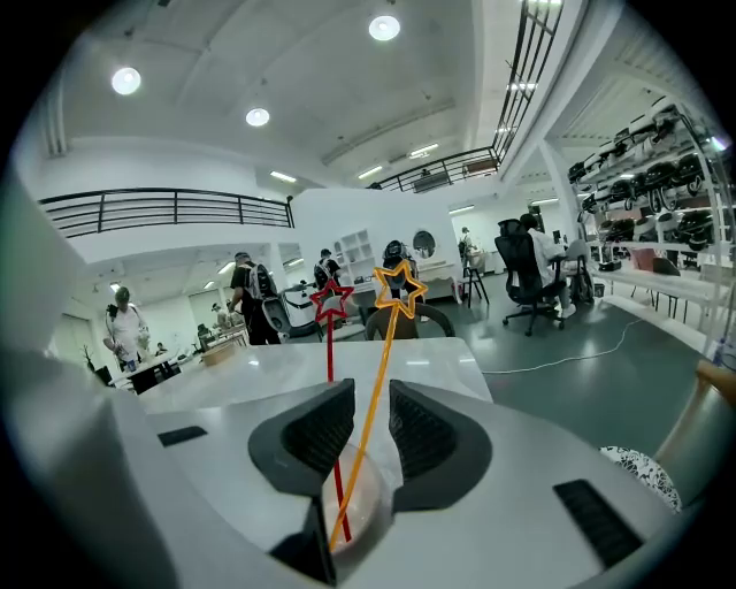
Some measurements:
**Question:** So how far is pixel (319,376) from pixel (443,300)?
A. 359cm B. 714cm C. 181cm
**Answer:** A

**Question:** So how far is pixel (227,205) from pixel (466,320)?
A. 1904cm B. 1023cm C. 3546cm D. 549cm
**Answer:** D

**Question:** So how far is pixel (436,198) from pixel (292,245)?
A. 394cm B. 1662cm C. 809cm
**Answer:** A

